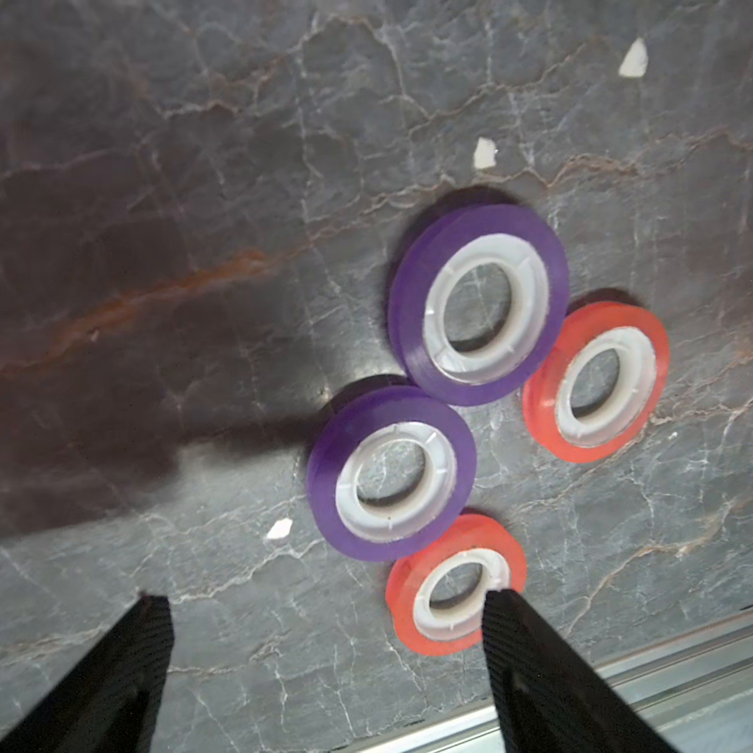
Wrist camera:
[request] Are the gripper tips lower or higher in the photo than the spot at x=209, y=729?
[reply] higher
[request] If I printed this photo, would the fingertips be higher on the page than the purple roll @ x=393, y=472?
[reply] no
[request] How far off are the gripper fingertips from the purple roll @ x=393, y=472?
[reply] roughly 51 mm
